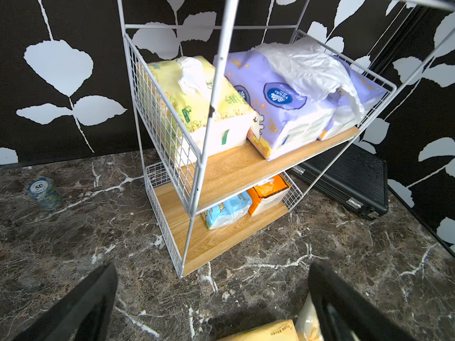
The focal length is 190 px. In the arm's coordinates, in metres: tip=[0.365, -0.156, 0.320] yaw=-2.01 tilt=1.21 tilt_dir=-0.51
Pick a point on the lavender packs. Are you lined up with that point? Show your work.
Lavender packs: pixel (272, 97)
Spot straight below the gripper: (182, 326)
Error right in the image ≈ 0.057 m
Error up in the image ≈ 0.153 m
Image right, in the arm's axes = (cos(yaw), sin(yaw)) = (cos(-2.01), sin(-2.01)) = (-0.425, -0.905)
Image up, in the arm's axes = (-sin(yaw), cos(yaw)) = (0.905, -0.425)
Move = error right × image right + error up × image up = 0.057 × (-0.425, -0.905) + 0.153 × (0.905, -0.425) = (0.114, -0.117) m
New position = tip + move = (0.365, -0.156) + (0.114, -0.117) = (0.479, -0.273) m
Distance to move = √(0.114² + (-0.117)²) = 0.163 m
Lined up (within 0.02 m)? 0.163 ≥ 0.02, so no
